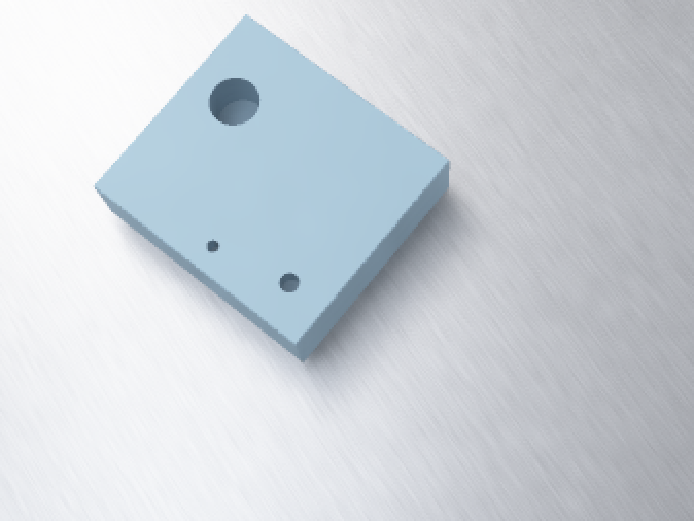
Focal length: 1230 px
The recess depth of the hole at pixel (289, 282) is 1 cm.
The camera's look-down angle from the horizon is 72 degrees.
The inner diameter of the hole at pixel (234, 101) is 2 cm.
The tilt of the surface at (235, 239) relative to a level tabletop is 0 degrees.
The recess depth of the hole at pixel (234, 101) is 2 cm.
